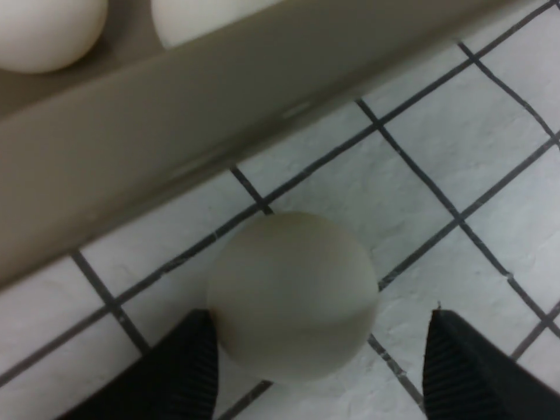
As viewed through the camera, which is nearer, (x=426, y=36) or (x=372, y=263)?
(x=426, y=36)

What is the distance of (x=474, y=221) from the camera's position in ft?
0.535

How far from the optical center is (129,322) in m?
0.137

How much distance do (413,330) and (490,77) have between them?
0.316 feet

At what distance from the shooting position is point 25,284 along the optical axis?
136mm

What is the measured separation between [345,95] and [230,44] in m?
0.015

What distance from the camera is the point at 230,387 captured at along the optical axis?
13.5 centimetres

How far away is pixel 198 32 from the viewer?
0.424ft

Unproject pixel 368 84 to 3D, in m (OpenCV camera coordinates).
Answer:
(0.011, -0.016, 0.068)

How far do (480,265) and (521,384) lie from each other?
80mm

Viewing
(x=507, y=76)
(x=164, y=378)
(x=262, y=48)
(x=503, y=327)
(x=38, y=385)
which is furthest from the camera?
(x=507, y=76)

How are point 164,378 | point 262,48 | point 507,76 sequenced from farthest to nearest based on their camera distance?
point 507,76 → point 164,378 → point 262,48

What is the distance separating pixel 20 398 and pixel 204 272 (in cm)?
5.1

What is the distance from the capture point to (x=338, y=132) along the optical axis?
166 mm

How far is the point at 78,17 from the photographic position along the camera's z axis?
133mm

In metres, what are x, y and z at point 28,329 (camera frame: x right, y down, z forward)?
(-0.061, 0.029, 0.133)

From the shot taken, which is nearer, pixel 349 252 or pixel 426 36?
pixel 426 36

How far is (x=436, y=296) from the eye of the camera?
0.152 m

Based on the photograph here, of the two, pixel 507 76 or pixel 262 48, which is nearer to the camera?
pixel 262 48

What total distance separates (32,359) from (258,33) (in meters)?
0.105

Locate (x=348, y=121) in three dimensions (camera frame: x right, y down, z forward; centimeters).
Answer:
(2.2, -2.9, 16.8)

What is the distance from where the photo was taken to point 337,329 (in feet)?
0.412

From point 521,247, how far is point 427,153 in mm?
42
